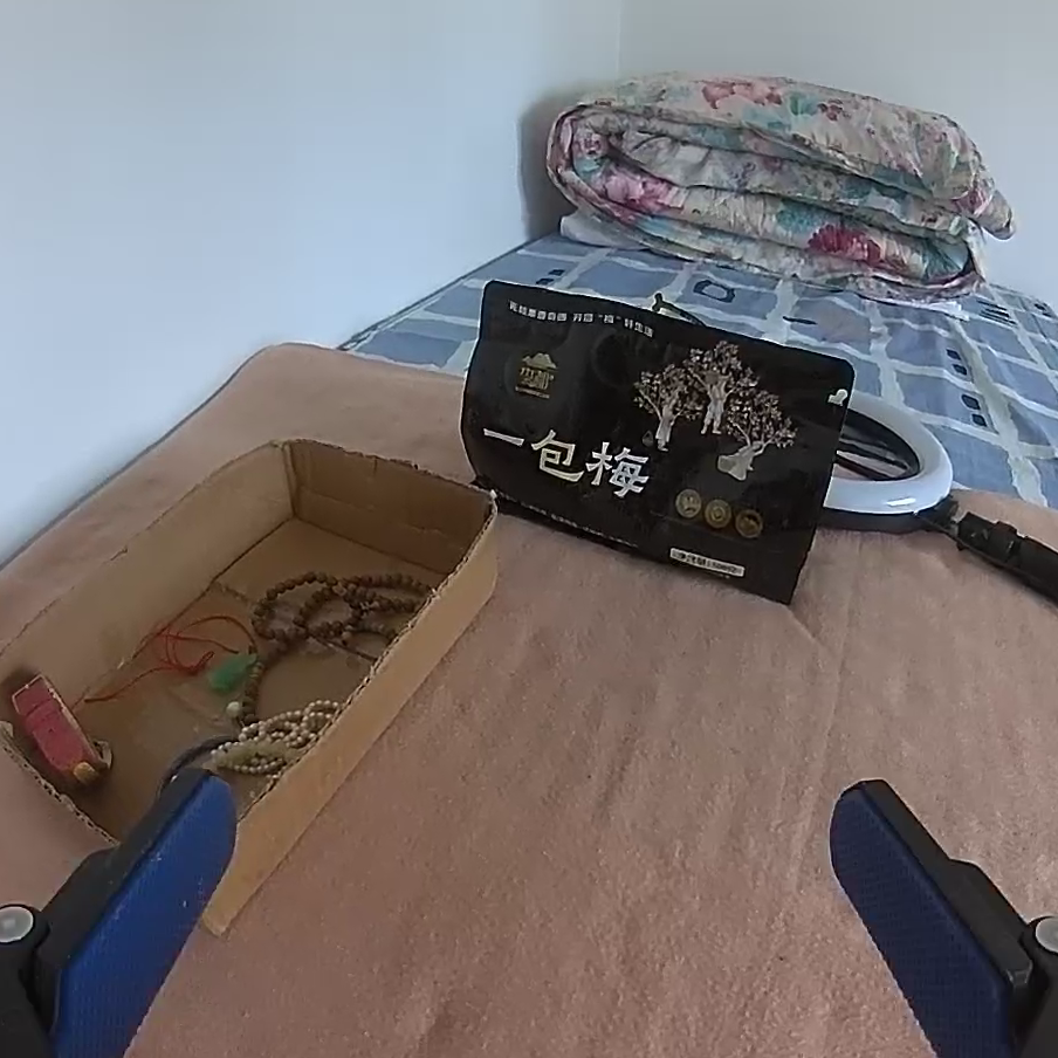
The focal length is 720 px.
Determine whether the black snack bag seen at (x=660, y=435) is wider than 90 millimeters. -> yes
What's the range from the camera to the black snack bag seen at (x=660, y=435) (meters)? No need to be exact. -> 0.42 meters
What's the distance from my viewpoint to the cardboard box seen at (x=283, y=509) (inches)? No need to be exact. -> 18 inches
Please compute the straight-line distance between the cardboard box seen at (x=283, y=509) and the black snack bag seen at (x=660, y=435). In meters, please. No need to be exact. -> 0.25 meters
